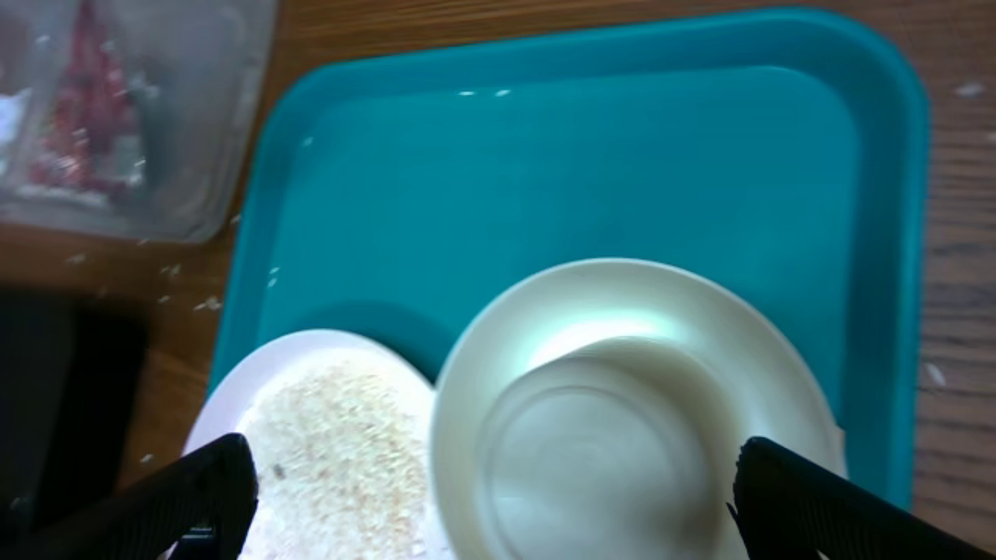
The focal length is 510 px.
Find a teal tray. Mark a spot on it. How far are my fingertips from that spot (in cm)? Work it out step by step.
Where the fingertips would meet: pixel (492, 462), depth ≈ 9.5 cm
Teal tray: pixel (701, 145), depth ≈ 19.6 cm
Forward = object depth − fingertip depth = 19.6 − 9.5 = 10.1 cm
Right of the fingertips ≈ 8.1 cm
Down from the fingertips ≈ -8.6 cm
Straight-line distance = √(forward² + right² + down²) = √(10.1² + 8.1² + (-8.6)²) = 15.5 cm
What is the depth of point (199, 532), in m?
0.079
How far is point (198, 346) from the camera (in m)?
0.307
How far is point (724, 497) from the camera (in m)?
0.104
